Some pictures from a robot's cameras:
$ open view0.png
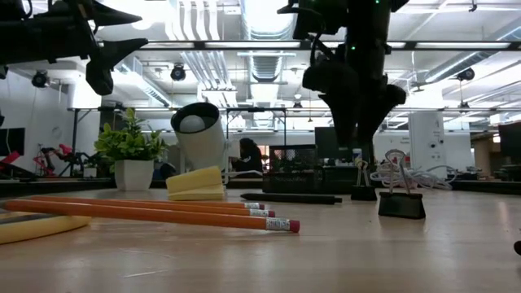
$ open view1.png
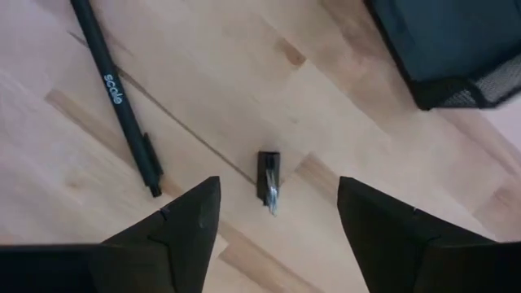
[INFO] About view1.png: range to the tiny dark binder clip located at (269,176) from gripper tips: 6.7 cm
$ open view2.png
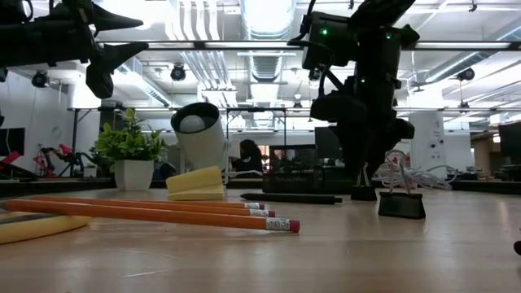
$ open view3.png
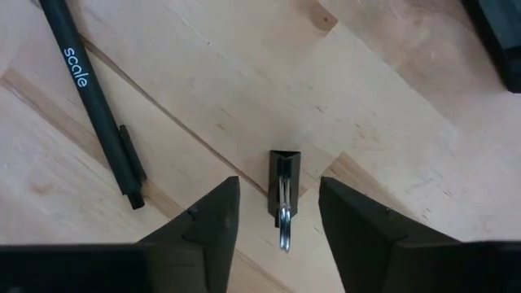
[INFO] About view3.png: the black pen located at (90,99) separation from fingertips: 10.0 cm
